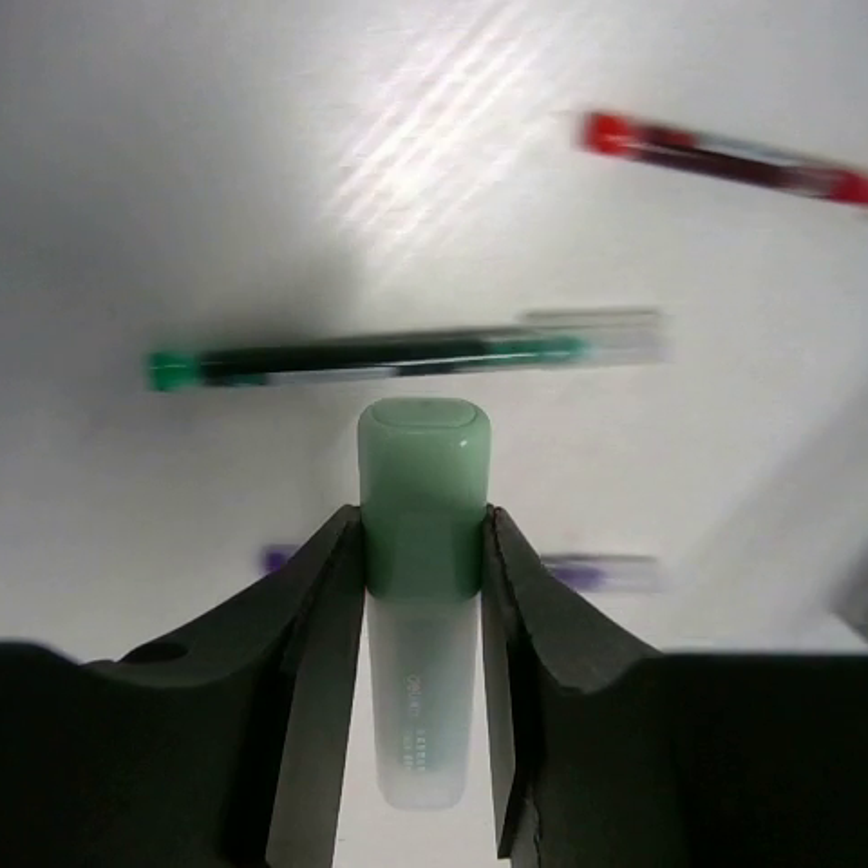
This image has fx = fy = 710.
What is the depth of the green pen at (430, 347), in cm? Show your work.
Physical span ≈ 13.9 cm
Endpoints: (150, 365), (658, 333)
Span in the image = √((658 - 150)² + (365 - 333)²) = 509 px
Distance = focal length · physical span / span in the image = 710 · 13.9 / 509 = 19.4 cm
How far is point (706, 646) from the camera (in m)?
0.29
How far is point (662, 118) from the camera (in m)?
0.18
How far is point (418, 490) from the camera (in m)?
0.13
